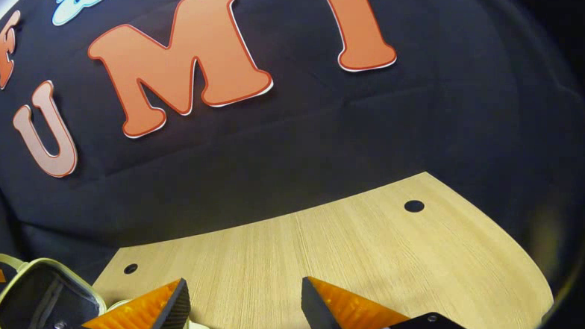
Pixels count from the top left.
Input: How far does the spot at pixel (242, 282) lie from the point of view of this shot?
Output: ~17.5 in
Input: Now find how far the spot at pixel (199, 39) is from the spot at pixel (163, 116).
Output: ~8.0 in
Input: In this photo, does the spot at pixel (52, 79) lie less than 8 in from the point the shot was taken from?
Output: no
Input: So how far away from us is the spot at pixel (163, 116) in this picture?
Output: ~17.5 in
